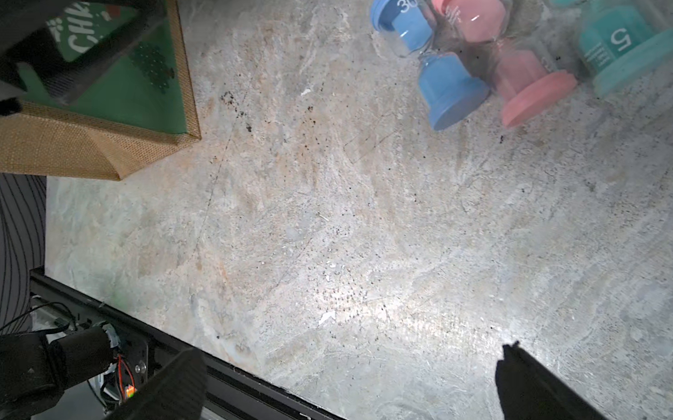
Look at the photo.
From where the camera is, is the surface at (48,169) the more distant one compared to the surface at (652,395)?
Yes
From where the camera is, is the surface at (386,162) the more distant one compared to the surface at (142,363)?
No
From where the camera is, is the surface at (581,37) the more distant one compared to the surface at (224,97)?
No
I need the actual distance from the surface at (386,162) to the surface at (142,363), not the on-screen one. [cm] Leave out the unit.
41.7
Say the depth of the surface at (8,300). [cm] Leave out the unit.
60.5
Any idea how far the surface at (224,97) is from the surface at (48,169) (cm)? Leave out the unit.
23.2
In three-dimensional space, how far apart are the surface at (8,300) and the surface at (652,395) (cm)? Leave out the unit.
92.1
